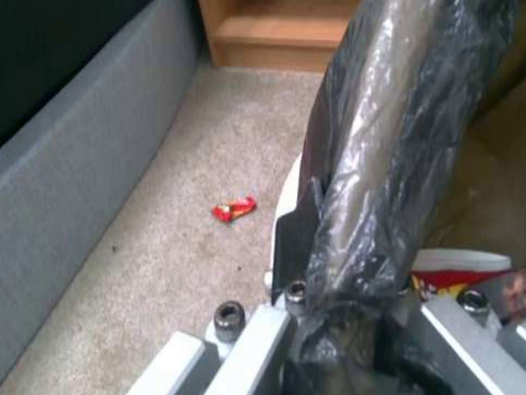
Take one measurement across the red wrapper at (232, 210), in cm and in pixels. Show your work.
Physical span ≈ 8.2 cm
Opposite edges: (214, 217), (257, 203)
Apparent span = sqrt((257 - 214)^2 + (217 - 203)^2) = 45 px
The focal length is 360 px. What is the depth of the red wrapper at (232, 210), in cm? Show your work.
Distance from the camera = focal length * physical span / apparent span = 360 * 8.2 / 45 = 65.6 cm
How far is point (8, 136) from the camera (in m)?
0.512
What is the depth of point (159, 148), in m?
0.815
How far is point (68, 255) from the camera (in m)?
0.610
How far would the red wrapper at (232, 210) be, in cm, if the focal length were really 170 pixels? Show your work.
Distance from the camera = focal length * physical span / apparent span = 170 * 8.2 / 45 = 31.0 cm
